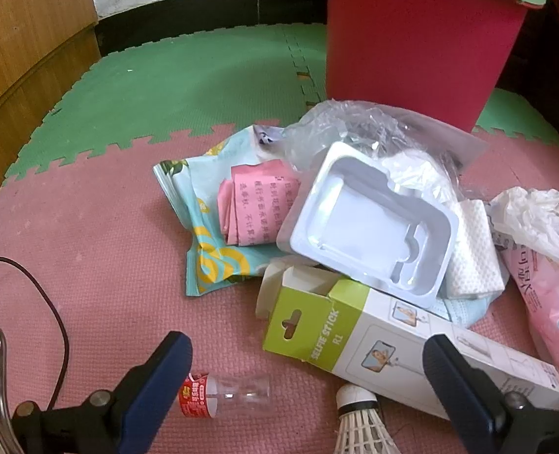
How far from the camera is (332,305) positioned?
15.7 cm

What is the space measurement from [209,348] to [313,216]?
0.396 ft

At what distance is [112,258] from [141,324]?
7.9 cm

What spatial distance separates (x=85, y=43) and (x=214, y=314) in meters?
0.84

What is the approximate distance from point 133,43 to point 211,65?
0.42 metres

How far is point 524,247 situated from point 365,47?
234 mm

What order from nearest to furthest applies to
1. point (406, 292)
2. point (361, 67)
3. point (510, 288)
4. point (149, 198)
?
point (406, 292), point (510, 288), point (361, 67), point (149, 198)

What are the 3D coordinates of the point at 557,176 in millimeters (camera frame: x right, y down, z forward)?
(444, -96, 325)

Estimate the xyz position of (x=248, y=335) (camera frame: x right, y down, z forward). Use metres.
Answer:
(-0.024, 0.079, 0.210)

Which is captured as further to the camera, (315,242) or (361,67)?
(361,67)

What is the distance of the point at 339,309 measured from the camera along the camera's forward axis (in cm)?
15.6

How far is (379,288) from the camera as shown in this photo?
0.19 m

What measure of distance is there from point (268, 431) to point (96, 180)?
33.8 cm

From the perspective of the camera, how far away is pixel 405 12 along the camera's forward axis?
18.6cm

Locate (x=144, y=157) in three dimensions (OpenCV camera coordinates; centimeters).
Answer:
(-17.0, -8.8, 34.3)

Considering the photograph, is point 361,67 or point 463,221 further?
point 361,67

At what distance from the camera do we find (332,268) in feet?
0.58

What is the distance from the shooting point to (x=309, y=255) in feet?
0.56

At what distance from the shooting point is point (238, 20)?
694 millimetres

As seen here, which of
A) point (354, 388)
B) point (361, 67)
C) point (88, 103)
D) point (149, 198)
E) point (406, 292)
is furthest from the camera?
point (88, 103)

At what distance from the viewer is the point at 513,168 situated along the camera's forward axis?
0.33 m

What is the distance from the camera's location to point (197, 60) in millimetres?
541

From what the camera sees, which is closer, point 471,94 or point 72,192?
point 471,94
